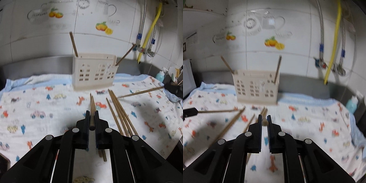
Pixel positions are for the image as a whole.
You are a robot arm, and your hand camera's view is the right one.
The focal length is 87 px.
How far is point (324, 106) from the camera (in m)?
0.376
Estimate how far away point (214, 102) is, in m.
0.400
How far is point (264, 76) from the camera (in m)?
0.317
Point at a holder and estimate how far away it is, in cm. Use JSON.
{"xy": [256, 88], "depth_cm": 35.2}
